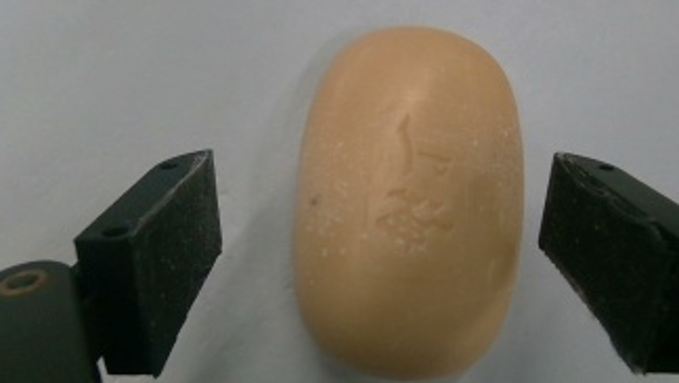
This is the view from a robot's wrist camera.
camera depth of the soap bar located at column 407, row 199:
10 centimeters
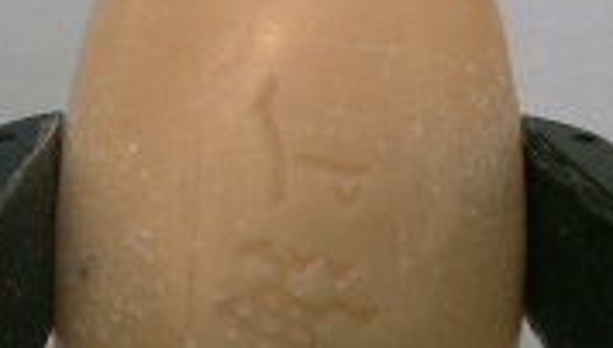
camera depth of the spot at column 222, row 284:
8 centimeters
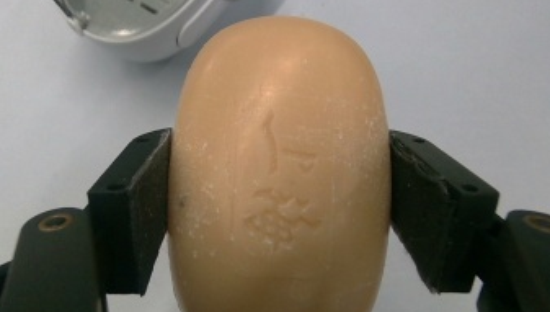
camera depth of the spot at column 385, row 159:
9 centimeters
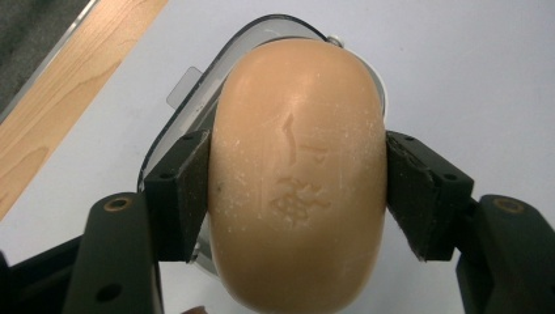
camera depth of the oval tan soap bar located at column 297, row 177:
8 centimeters
